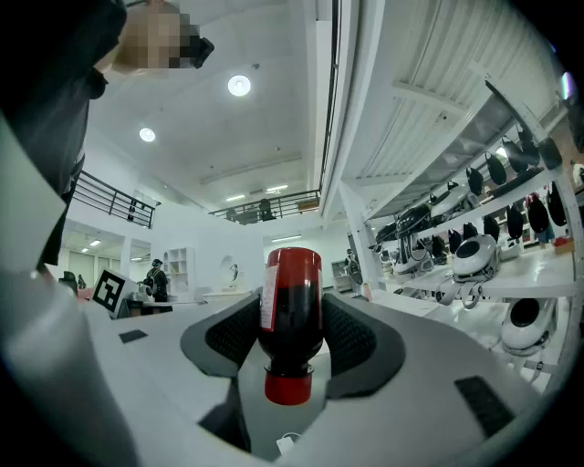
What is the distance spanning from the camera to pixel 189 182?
5.803 m

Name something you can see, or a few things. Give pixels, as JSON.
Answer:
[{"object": "small dark bottle", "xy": [293, 316]}]

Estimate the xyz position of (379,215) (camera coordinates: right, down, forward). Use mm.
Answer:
(1161, -210, 1707)

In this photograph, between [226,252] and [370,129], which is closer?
[370,129]

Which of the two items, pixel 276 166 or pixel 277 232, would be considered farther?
pixel 276 166

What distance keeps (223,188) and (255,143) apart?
3377mm

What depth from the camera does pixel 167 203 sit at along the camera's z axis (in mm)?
3630

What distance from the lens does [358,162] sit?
6.296 feet

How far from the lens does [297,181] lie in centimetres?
784.7

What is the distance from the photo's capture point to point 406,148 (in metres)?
1.765

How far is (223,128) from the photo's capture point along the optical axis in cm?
385.2

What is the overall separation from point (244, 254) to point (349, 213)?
2373 millimetres

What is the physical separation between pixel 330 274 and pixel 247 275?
3.585m

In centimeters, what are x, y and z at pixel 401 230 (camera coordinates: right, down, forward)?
(93.2, -0.7, 101.7)

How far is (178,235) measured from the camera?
3.221 metres

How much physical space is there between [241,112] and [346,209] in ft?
14.865

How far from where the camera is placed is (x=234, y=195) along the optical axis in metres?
7.755

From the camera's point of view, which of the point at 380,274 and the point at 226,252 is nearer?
the point at 380,274
